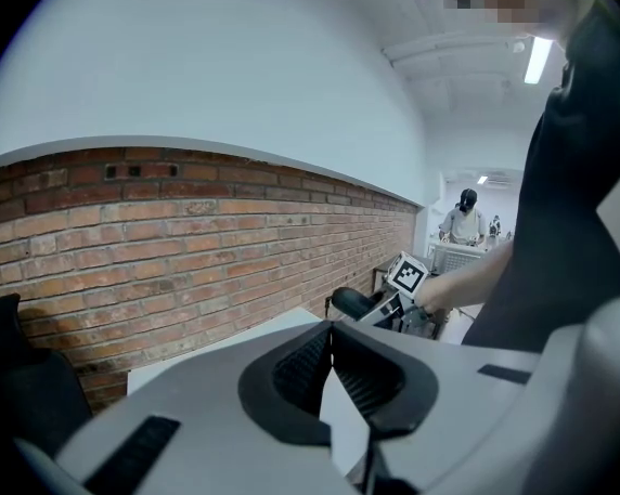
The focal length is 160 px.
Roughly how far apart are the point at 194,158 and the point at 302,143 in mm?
374

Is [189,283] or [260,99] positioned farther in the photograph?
[189,283]

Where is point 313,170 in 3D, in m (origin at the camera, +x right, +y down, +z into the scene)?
(0.013, -0.341, 0.680)

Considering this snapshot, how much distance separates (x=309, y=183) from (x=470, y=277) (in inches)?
28.94

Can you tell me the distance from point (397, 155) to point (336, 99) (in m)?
0.865

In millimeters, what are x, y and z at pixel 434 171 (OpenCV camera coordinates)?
(2044, -1269, 2122)

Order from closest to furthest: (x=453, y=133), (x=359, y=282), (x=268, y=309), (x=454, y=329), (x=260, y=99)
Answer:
(x=260, y=99) → (x=268, y=309) → (x=359, y=282) → (x=454, y=329) → (x=453, y=133)

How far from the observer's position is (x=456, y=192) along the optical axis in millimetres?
3542

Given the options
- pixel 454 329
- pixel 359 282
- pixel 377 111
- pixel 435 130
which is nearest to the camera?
pixel 377 111

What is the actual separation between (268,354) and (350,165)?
0.850 m

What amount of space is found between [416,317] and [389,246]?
59.67 inches

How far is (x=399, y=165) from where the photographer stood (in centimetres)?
123.6

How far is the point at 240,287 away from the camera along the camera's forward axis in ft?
2.038

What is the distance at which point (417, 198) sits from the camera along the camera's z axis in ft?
6.146

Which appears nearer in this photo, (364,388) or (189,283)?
(364,388)

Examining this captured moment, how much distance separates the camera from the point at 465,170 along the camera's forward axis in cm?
179.4

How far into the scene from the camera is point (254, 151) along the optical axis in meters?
0.447

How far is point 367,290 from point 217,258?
4.284 feet

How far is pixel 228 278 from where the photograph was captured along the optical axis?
23.01 inches

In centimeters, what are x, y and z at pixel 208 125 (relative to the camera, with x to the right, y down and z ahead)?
(-26.8, -31.1, 32.9)

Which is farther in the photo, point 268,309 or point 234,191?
point 268,309

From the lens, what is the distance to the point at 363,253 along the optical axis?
1.269 meters

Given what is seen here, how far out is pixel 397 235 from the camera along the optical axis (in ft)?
5.922
